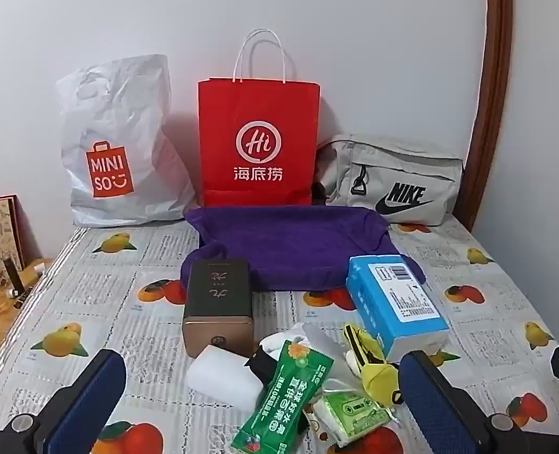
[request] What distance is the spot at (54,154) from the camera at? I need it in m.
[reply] 0.663
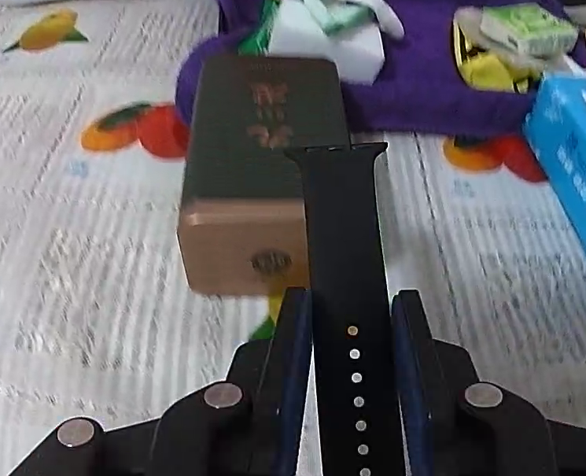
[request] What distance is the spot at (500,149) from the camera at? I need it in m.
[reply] 0.318
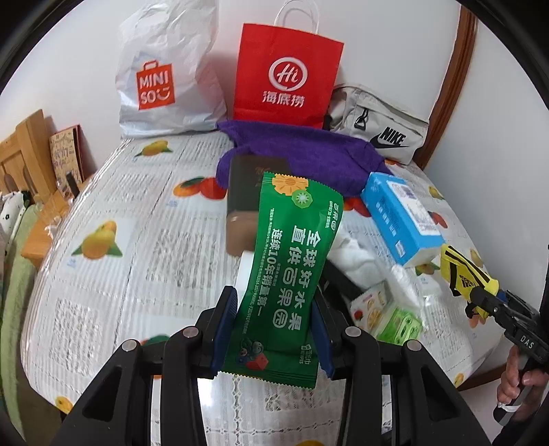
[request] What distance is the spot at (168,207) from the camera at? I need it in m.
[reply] 0.267
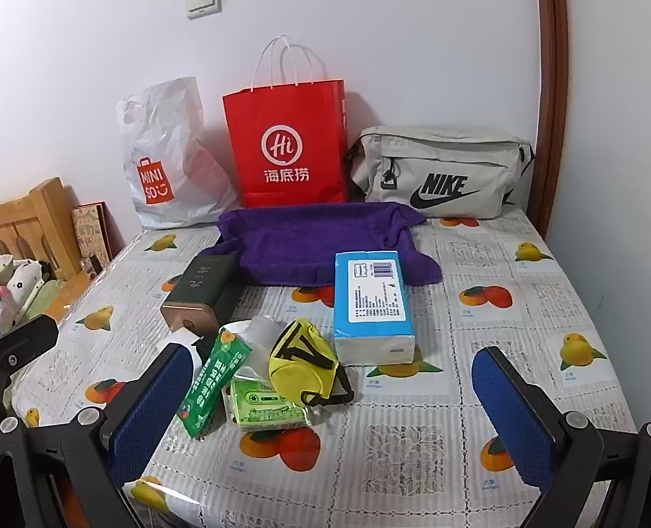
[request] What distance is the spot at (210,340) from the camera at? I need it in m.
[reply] 0.371
